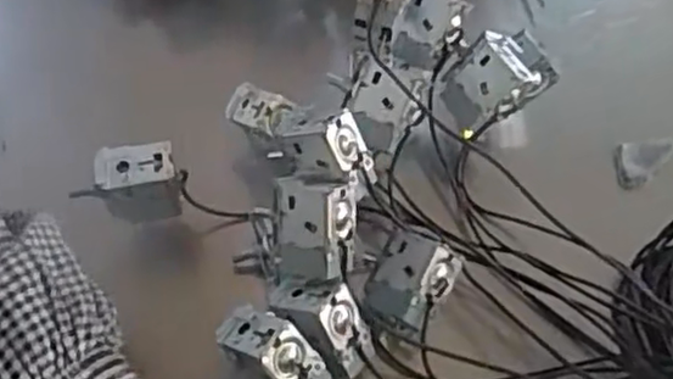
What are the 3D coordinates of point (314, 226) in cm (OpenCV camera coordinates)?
(-1.1, 1.7, 38.0)

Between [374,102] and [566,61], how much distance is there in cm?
17.1

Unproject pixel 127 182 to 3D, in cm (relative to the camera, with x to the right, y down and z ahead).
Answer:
(-10.4, -0.4, 38.9)

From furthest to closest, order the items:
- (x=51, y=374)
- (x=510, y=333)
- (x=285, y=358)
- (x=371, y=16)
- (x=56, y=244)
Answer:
(x=510, y=333)
(x=371, y=16)
(x=285, y=358)
(x=56, y=244)
(x=51, y=374)

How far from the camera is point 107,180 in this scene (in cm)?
38.5

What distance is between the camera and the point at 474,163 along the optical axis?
517 mm

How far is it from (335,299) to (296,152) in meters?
0.08

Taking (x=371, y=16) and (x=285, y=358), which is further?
(x=371, y=16)

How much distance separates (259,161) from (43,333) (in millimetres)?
224

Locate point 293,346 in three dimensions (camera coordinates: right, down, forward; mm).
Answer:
(-20, 72, 368)

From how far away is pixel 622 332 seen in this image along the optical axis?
0.41 m

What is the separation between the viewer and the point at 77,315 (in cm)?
29.9

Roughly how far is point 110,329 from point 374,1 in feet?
0.70

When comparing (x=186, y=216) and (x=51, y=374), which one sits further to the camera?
(x=186, y=216)

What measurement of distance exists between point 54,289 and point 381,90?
0.20 m

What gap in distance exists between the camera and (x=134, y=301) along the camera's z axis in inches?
19.53

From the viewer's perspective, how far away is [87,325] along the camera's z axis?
0.30 m

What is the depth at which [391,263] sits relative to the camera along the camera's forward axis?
1.369ft

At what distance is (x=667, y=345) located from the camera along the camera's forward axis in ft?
1.32

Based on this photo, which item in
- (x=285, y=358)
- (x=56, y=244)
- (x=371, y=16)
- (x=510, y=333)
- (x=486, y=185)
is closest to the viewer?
(x=56, y=244)

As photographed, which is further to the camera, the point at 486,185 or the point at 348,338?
the point at 486,185

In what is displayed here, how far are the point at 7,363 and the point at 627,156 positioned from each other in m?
0.37

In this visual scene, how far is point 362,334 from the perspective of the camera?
1.277 feet
